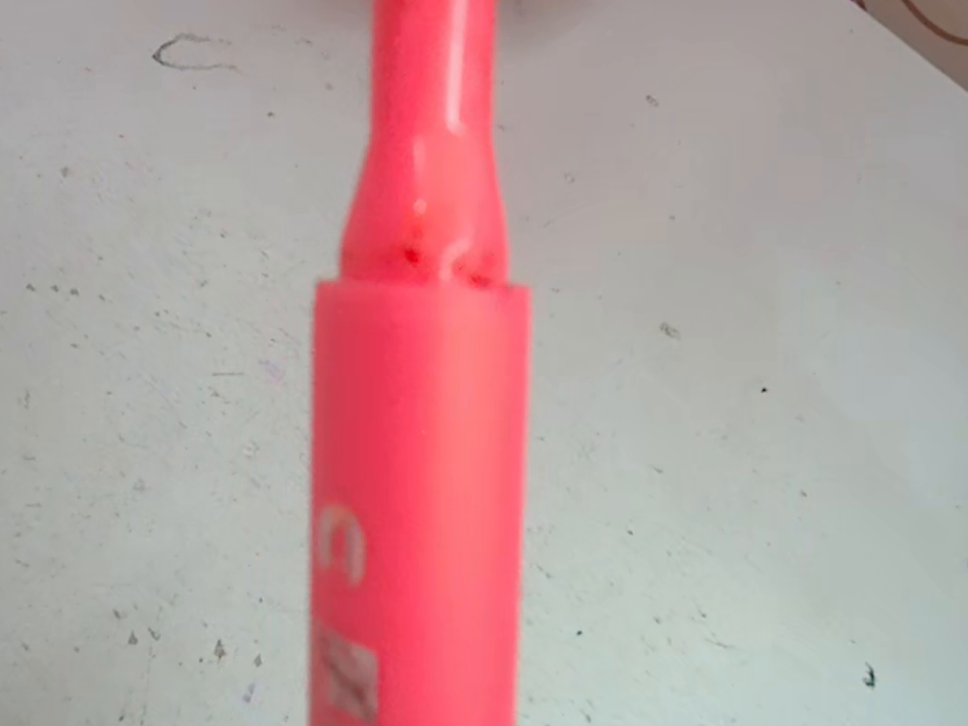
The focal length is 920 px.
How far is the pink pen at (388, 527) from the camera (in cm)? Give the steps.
Actual size ≈ 1.4 cm
Opposite edges: (312, 526), (520, 531)
Size in pixels = √((520 - 312)² + (531 - 526)²) = 208 px
Distance = focal length × actual size / size in pixels = 920 × 1.4 / 208 = 6.2 cm
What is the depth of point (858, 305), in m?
0.376
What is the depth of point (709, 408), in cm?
31.7
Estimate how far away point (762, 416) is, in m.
0.323
